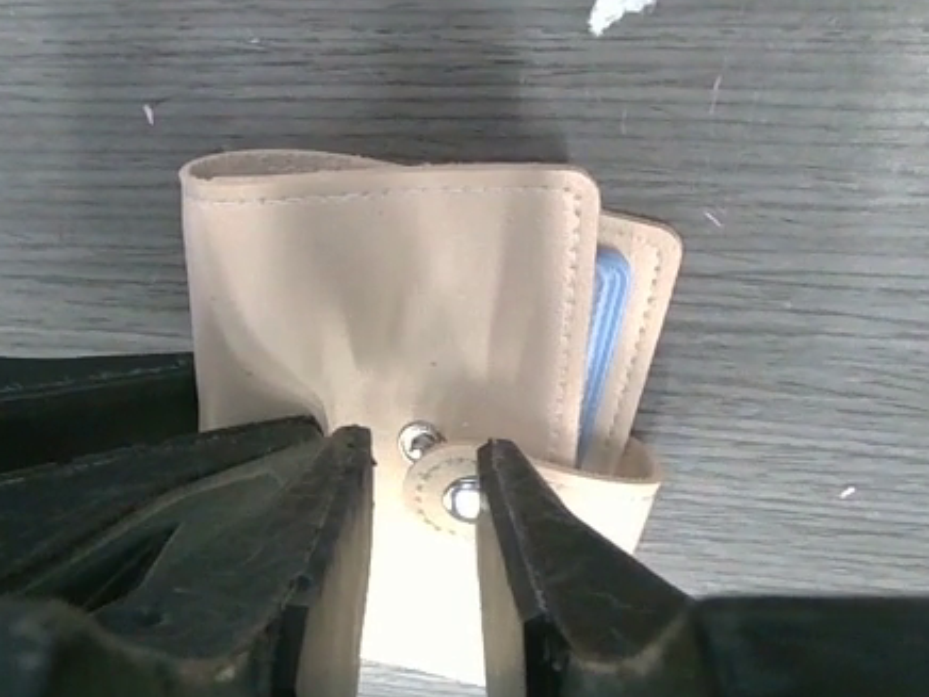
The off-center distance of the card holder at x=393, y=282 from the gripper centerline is 0.4 cm left.
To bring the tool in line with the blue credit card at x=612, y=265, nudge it right.
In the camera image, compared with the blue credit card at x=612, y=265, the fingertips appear lower.
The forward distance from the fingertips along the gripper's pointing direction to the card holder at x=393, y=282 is 1.9 cm.
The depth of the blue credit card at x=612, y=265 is 15.3 cm.
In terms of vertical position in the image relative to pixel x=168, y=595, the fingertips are further up.
